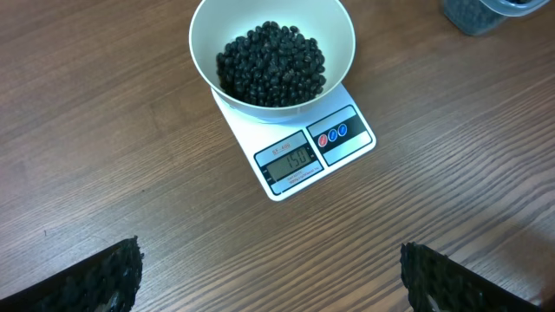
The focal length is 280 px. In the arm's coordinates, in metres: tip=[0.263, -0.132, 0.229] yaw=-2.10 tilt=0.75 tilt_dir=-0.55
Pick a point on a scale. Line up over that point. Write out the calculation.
Scale: pixel (299, 148)
Spot straight below the gripper: (272, 245)
Gap right in the picture: about 0.029 m
Gap up in the picture: about 0.111 m
Picture right, in the arm's axes = (cos(yaw), sin(yaw)) = (cos(-2.10), sin(-2.10)) = (-0.505, -0.863)
Picture up, in the arm's axes = (-sin(yaw), cos(yaw)) = (0.863, -0.505)
Move = gap right * picture right + gap up * picture up = 0.029 * (-0.505, -0.863) + 0.111 * (0.863, -0.505) = (0.081, -0.081) m
Target = tip + move = (0.263, -0.132) + (0.081, -0.081) = (0.344, -0.213) m
Distance to move = sqrt(0.081^2 + (-0.081)^2) = 0.115 m
Lined up before moving (within 0.02 m)? 0.115 >= 0.02, so no
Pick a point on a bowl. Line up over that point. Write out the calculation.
Bowl: pixel (224, 17)
Spot straight below the gripper: (272, 245)
Gap right in the picture: about -0.061 m
Gap up in the picture: about 0.247 m
Picture right, in the arm's axes = (cos(yaw), sin(yaw)) = (cos(-2.10), sin(-2.10)) = (-0.505, -0.863)
Picture up, in the arm's axes = (-sin(yaw), cos(yaw)) = (0.863, -0.505)
Move = gap right * picture right + gap up * picture up = -0.061 * (-0.505, -0.863) + 0.247 * (0.863, -0.505) = (0.244, -0.072) m
Target = tip + move = (0.263, -0.132) + (0.244, -0.072) = (0.507, -0.204) m
Distance to move = sqrt(0.244^2 + (-0.072)^2) = 0.254 m
Lined up before moving (within 0.02 m)? 0.254 >= 0.02, so no
